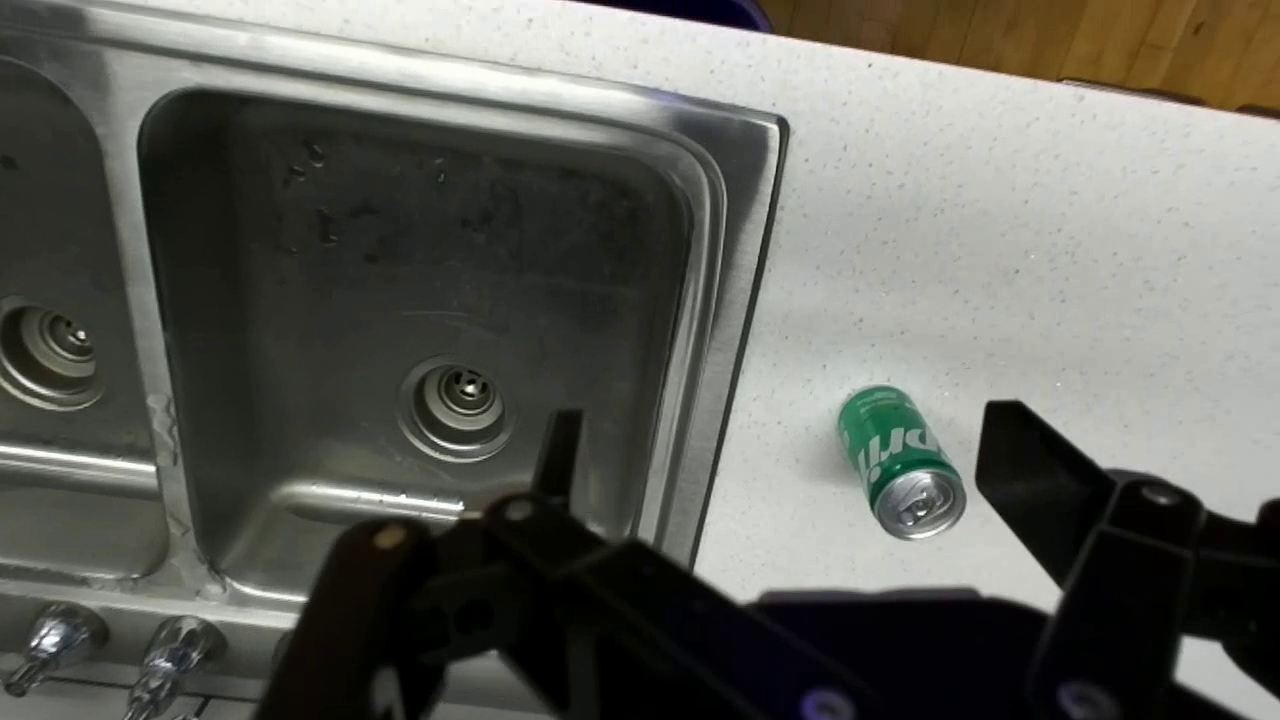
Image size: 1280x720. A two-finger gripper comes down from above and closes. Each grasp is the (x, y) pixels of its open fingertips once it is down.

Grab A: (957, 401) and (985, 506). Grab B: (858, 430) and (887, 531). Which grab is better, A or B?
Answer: B

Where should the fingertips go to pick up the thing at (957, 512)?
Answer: [[848, 497], [963, 448]]

